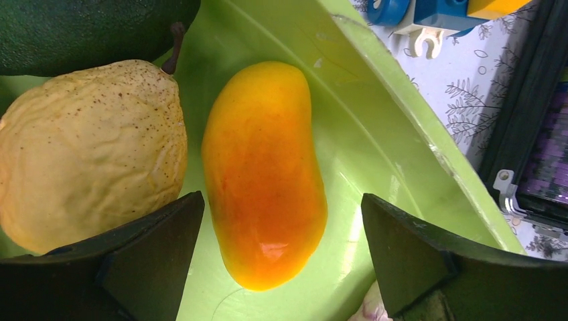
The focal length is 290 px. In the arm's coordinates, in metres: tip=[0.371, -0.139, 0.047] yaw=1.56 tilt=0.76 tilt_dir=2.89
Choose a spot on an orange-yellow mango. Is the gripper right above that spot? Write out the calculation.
Orange-yellow mango: at (264, 174)
Spot straight below the gripper: (281, 199)
Error right in the image ≈ -0.011 m
Error up in the image ≈ 0.018 m
Image right, in the arm's axes = (cos(yaw), sin(yaw)) = (cos(1.56), sin(1.56)) = (0.011, 1.000)
Image up, in the arm's axes = (-sin(yaw), cos(yaw)) = (-1.000, 0.011)
Move = error right · image right + error up · image up = -0.011 · (0.011, 1.000) + 0.018 · (-1.000, 0.011) = (-0.018, -0.011) m
Target = tip + move = (0.371, -0.139) + (-0.018, -0.011) = (0.353, -0.150) m
Distance to move = √((-0.018)² + (-0.011)²) = 0.021 m
Lined up (within 0.02 m)? 0.021 ≥ 0.02, so no
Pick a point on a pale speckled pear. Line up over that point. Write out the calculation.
Pale speckled pear: at (88, 146)
Spot straight below the gripper: (281, 199)
Error right in the image ≈ -0.073 m
Error up in the image ≈ 0.032 m
Image right, in the arm's axes = (cos(yaw), sin(yaw)) = (cos(1.56), sin(1.56)) = (0.011, 1.000)
Image up, in the arm's axes = (-sin(yaw), cos(yaw)) = (-1.000, 0.011)
Move = error right · image right + error up · image up = -0.073 · (0.011, 1.000) + 0.032 · (-1.000, 0.011) = (-0.033, -0.073) m
Target = tip + move = (0.371, -0.139) + (-0.033, -0.073) = (0.338, -0.212) m
Distance to move = √((-0.033)² + (-0.073)²) = 0.080 m
Lined up before the move (within 0.02 m)? 0.080 ≥ 0.02, so no
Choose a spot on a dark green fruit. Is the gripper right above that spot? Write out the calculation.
Dark green fruit: at (88, 26)
Spot straight below the gripper: (281, 199)
Error right in the image ≈ -0.077 m
Error up in the image ≈ 0.075 m
Image right, in the arm's axes = (cos(yaw), sin(yaw)) = (cos(1.56), sin(1.56)) = (0.011, 1.000)
Image up, in the arm's axes = (-sin(yaw), cos(yaw)) = (-1.000, 0.011)
Move = error right · image right + error up · image up = -0.077 · (0.011, 1.000) + 0.075 · (-1.000, 0.011) = (-0.076, -0.076) m
Target = tip + move = (0.371, -0.139) + (-0.076, -0.076) = (0.295, -0.215) m
Distance to move = √((-0.076)² + (-0.076)²) = 0.107 m
Lined up (within 0.02 m)? 0.107 ≥ 0.02, so no
